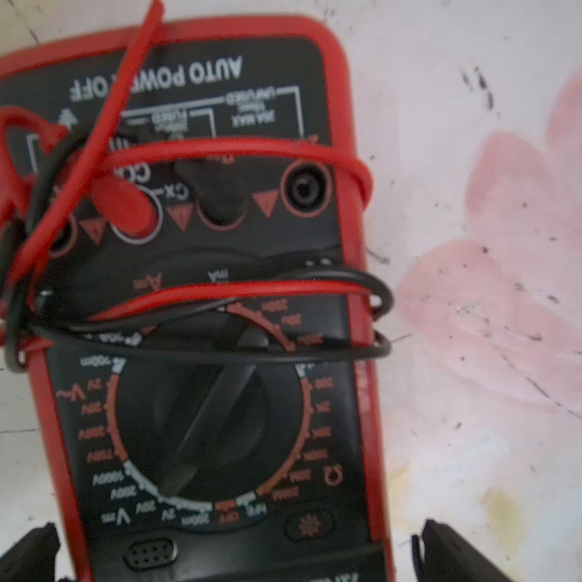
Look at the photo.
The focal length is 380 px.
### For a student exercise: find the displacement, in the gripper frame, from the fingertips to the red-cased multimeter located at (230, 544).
Estimate: 0.1 in to the left, 0.0 in up and 0.1 in forward.

